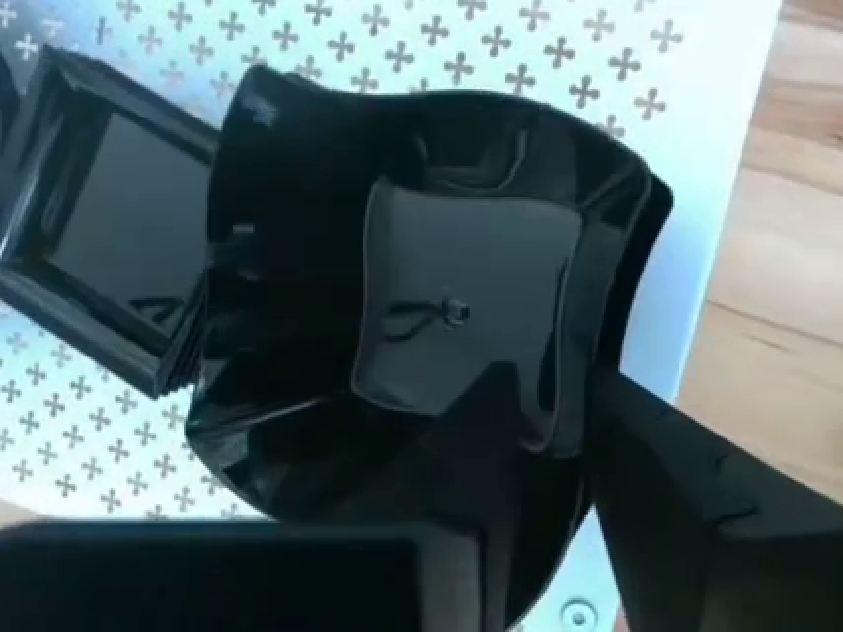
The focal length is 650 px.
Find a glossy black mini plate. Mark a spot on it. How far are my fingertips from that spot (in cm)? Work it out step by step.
Where the fingertips would meet: at (554, 391), depth ≈ 10.9 cm
Glossy black mini plate: at (91, 239), depth ≈ 16.7 cm
Ahead = object depth - fingertip depth = 16.7 - 10.9 = 5.8 cm
Right of the fingertips ≈ -11.5 cm
Down from the fingertips ≈ -2.9 cm
Total distance = √(ahead² + right² + down²) = √(5.8² + (-11.5)² + (-2.9)²) = 13.2 cm
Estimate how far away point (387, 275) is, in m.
0.13
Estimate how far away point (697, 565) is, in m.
0.06
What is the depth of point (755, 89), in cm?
14.7
